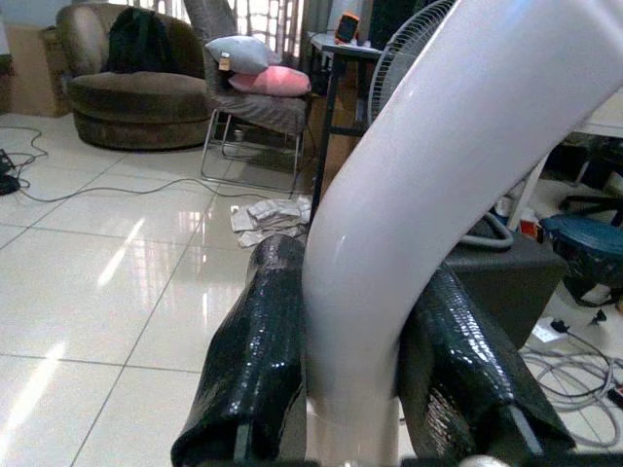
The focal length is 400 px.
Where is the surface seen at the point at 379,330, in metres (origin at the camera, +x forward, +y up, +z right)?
(0.066, -0.017, 0.011)

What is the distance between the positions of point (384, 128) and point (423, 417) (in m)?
0.045

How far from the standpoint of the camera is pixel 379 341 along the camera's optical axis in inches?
2.64

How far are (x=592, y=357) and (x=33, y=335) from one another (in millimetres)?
1362

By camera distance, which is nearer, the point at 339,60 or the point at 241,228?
the point at 339,60

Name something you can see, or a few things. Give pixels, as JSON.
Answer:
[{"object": "brown armchair", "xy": [131, 92]}, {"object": "chair", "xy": [258, 102]}, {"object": "bright curtained window", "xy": [268, 18]}]

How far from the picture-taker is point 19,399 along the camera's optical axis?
75.8 centimetres

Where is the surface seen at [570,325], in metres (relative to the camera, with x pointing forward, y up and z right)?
(1.093, -0.269, 0.717)

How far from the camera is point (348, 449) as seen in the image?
8.3 centimetres

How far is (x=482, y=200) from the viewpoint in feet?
0.197

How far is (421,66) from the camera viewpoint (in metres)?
0.062

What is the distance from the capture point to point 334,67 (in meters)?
0.993

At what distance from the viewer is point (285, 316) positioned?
0.209ft

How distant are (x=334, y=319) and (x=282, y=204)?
1337mm

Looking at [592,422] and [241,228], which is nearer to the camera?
[592,422]

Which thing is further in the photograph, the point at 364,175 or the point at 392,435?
the point at 392,435

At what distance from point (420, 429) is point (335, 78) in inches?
40.68

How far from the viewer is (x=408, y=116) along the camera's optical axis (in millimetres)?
60
